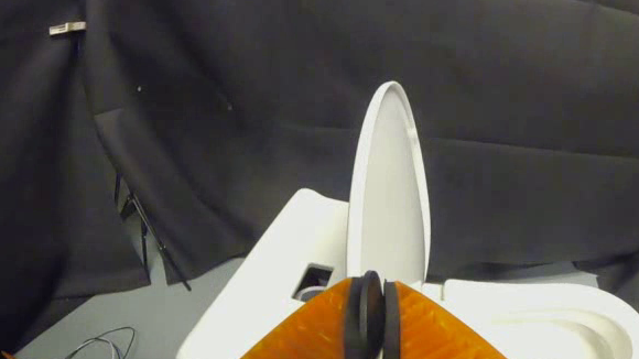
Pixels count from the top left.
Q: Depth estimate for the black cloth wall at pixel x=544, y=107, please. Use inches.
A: Depth: 25.5 in.
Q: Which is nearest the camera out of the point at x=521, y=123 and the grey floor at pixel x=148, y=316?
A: The point at x=521, y=123 sits closer.
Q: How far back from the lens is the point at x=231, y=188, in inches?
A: Depth: 39.7 in.
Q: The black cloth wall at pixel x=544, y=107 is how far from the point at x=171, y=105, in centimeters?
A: Roughly 91.2 cm in a straight line.
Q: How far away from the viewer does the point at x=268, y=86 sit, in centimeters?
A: I'd estimate 79.9 cm.
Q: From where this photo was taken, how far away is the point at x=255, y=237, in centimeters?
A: The camera is 110.7 cm from the point at x=255, y=237.
